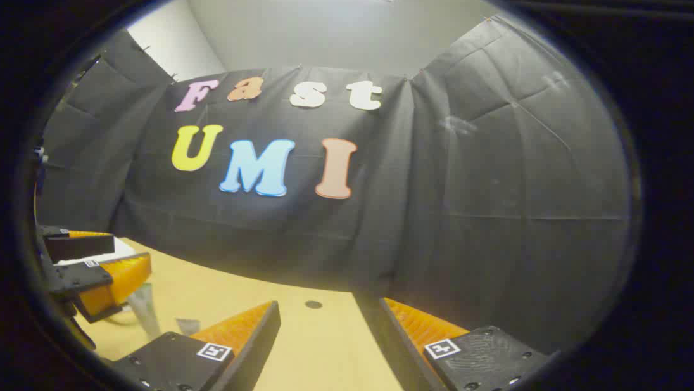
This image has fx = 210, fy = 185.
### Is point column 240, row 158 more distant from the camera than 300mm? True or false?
true

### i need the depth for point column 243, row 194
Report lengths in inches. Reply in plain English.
The z-distance from the camera to point column 243, row 194 is 31.8in.

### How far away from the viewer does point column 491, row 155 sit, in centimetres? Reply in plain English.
Point column 491, row 155 has a depth from the camera of 64.9cm.

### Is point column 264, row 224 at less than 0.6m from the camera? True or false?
false

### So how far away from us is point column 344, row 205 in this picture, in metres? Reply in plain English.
Measured from the camera, point column 344, row 205 is 0.810m away.

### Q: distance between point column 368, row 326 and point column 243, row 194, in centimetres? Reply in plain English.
Between point column 368, row 326 and point column 243, row 194, the distance is 73.6cm.

